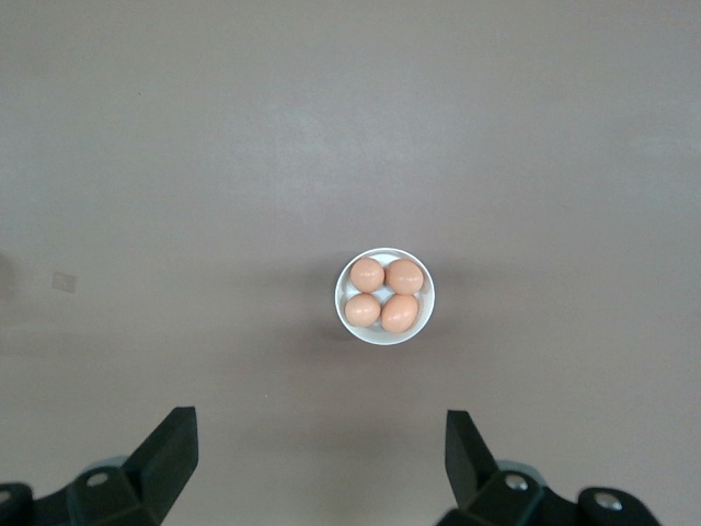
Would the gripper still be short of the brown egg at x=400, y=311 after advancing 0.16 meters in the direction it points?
yes
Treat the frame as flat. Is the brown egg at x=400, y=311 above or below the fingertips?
above
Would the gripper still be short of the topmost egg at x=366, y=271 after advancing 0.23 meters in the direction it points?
yes
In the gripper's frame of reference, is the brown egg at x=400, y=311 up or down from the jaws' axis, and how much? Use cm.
3.7 centimeters down
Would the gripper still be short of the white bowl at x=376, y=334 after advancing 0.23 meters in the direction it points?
yes
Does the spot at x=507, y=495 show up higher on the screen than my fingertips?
no
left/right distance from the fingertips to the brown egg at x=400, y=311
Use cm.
7.0 centimeters to the right
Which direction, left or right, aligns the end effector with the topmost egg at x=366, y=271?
right
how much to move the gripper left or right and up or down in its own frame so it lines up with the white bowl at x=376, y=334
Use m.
0.043 meters to the right, 0.069 meters down
